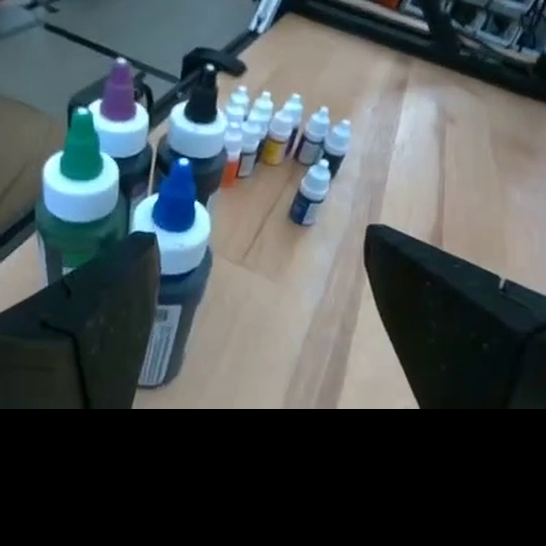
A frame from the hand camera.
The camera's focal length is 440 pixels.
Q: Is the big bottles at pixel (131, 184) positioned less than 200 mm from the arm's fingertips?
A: yes
